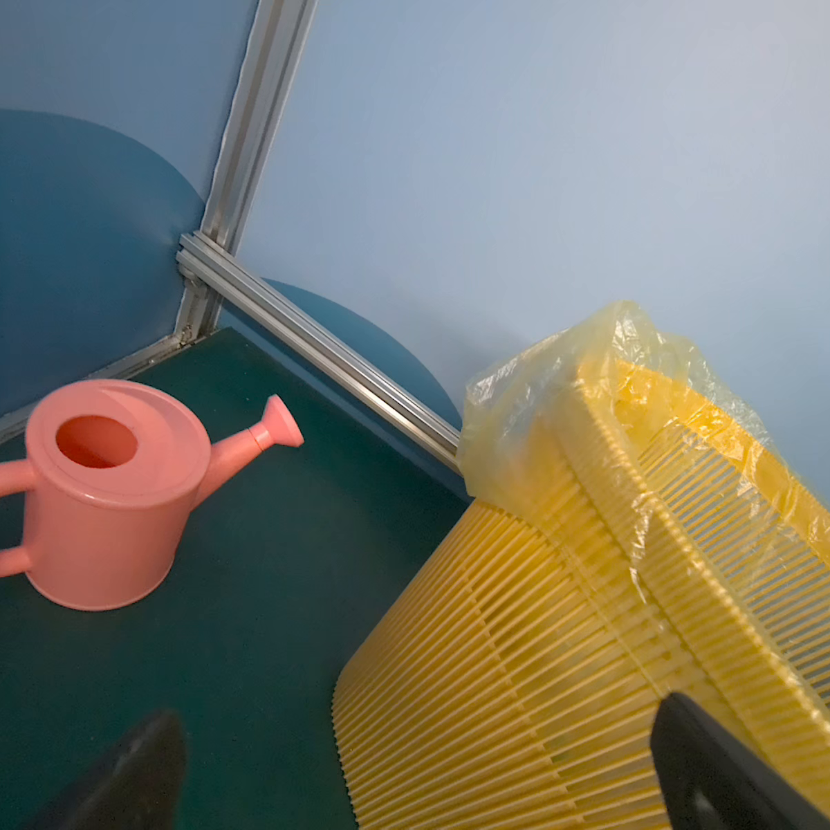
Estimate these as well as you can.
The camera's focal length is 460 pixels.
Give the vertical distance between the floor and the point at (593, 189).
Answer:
Measured up from the floor, the point at (593, 189) is at 34.4 centimetres.
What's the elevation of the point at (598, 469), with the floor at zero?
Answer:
The point at (598, 469) is 29.0 centimetres above the floor.
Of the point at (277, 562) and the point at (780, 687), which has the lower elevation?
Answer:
The one that's lower is the point at (277, 562).
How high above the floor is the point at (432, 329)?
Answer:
The point at (432, 329) is 15.6 centimetres above the floor.
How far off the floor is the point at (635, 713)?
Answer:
Relative to the floor, the height of the point at (635, 713) is 24.7 centimetres.
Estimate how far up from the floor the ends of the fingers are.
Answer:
To bring its tips level with the floor, the hand must descend 26.8 centimetres.
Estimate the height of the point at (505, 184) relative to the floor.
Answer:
The point at (505, 184) is 30.4 centimetres above the floor.
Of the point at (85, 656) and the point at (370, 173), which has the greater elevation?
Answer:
The one that's higher is the point at (370, 173).
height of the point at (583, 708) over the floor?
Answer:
Relative to the floor, the height of the point at (583, 708) is 22.8 centimetres.
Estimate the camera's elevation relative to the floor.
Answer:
The lens's height over the floor is 35.4 centimetres.
